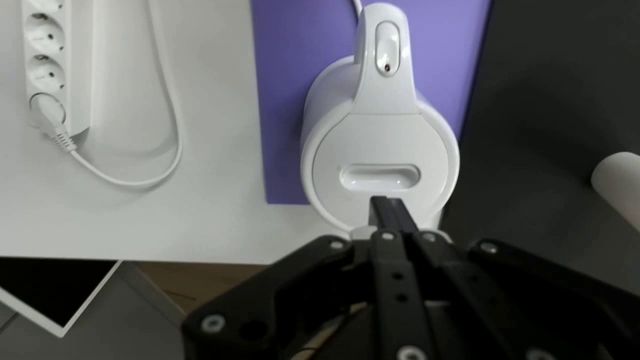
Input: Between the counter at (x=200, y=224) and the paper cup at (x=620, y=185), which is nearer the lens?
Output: the paper cup
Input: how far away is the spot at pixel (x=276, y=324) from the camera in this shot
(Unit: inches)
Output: approx. 3.5 inches
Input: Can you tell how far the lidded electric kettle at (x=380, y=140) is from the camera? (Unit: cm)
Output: approx. 26.2 centimetres
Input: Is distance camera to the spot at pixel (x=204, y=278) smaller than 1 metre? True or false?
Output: false
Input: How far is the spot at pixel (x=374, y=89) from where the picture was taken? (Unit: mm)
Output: approx. 250 millimetres
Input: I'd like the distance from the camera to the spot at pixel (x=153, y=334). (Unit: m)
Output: approx. 1.439 metres
